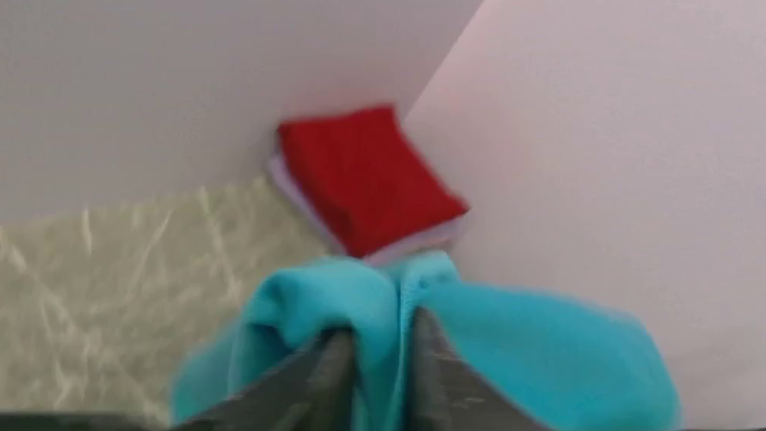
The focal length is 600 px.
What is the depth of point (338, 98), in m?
0.827
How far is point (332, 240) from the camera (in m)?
0.815
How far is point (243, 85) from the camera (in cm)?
68.2
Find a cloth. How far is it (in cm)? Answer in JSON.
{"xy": [353, 163], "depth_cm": 90.0}
